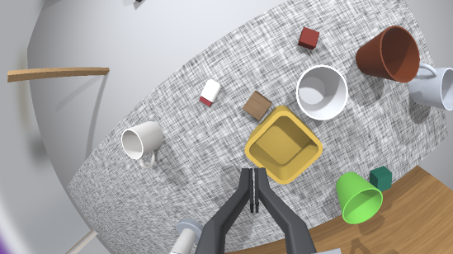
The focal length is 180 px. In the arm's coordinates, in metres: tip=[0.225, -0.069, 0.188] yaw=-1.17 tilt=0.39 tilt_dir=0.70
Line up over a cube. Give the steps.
Cube: at (257, 105)
Going straight down, the gripper lands at: (264, 126)
Offset right in the picture ~ -0.013 m
Offset up in the picture ~ 0.028 m
Picture right, in the arm's axes = (cos(yaw), sin(yaw)) = (cos(-1.17), sin(-1.17)) = (0.390, -0.921)
Picture up, in the arm's axes = (-sin(yaw), cos(yaw)) = (0.921, 0.390)
Move = offset right * picture right + offset up * picture up = -0.013 * (0.390, -0.921) + 0.028 * (0.921, 0.390) = (0.021, 0.023) m
New position = tip + move = (0.225, -0.069) + (0.021, 0.023) = (0.246, -0.046) m
Distance to move = sqrt(0.021**2 + 0.023**2) = 0.031 m
Lined up before moving (within 0.02 m)? 0.031 >= 0.02, so no
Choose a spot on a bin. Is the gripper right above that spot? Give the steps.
Bin: at (283, 145)
Going straight down, the gripper lands at: (264, 126)
Offset right in the picture ~ 0.035 m
Offset up in the picture ~ -0.057 m
Picture right, in the arm's axes = (cos(yaw), sin(yaw)) = (cos(-1.17), sin(-1.17)) = (0.390, -0.921)
Picture up, in the arm's axes = (-sin(yaw), cos(yaw)) = (0.921, 0.390)
Move = offset right * picture right + offset up * picture up = 0.035 * (0.390, -0.921) + (-0.057) * (0.921, 0.390) = (-0.039, -0.054) m
New position = tip + move = (0.225, -0.069) + (-0.039, -0.054) = (0.186, -0.123) m
Distance to move = sqrt((-0.039)**2 + (-0.054)**2) = 0.067 m
Lined up (within 0.02 m)? 0.067 >= 0.02, so no
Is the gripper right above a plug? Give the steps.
Plug: at (210, 91)
Going straight down, the gripper lands at: (264, 126)
Offset right in the picture ~ -0.106 m
Offset up in the picture ~ 0.055 m
Picture right, in the arm's axes = (cos(yaw), sin(yaw)) = (cos(-1.17), sin(-1.17)) = (0.390, -0.921)
Picture up, in the arm's axes = (-sin(yaw), cos(yaw)) = (0.921, 0.390)
Move = offset right * picture right + offset up * picture up = -0.106 * (0.390, -0.921) + 0.055 * (0.921, 0.390) = (0.009, 0.119) m
New position = tip + move = (0.225, -0.069) + (0.009, 0.119) = (0.234, 0.050) m
Distance to move = sqrt(0.009**2 + 0.119**2) = 0.119 m
Lined up (within 0.02 m)? 0.119 >= 0.02, so no
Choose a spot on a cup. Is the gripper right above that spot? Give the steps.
Cup: at (322, 92)
Going straight down, the gripper lands at: (264, 126)
Offset right in the picture ~ 0.111 m
Offset up in the picture ~ 0.050 m
Picture right, in the arm's axes = (cos(yaw), sin(yaw)) = (cos(-1.17), sin(-1.17)) = (0.390, -0.921)
Picture up, in the arm's axes = (-sin(yaw), cos(yaw)) = (0.921, 0.390)
Move = offset right * picture right + offset up * picture up = 0.111 * (0.390, -0.921) + 0.050 * (0.921, 0.390) = (0.089, -0.083) m
New position = tip + move = (0.225, -0.069) + (0.089, -0.083) = (0.314, -0.152) m
Distance to move = sqrt(0.089**2 + (-0.083)**2) = 0.122 m
Lined up (within 0.02 m)? 0.122 >= 0.02, so no
